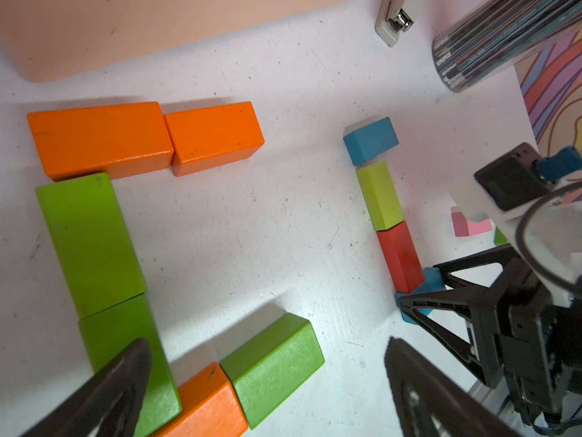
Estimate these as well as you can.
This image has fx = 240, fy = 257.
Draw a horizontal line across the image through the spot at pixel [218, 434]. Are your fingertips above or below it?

above

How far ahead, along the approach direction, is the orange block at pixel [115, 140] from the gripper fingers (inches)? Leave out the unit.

2.5

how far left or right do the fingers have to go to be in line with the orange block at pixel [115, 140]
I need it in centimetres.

left: 7.6

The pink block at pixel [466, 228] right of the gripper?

yes

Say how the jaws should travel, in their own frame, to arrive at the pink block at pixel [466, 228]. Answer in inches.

right: 9.6, down: 2.3 and forward: 7.6

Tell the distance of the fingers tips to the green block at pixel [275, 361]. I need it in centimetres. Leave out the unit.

6.1

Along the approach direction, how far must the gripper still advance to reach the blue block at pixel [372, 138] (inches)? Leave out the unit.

7.0

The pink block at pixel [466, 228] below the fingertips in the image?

no

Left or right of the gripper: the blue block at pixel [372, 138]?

right

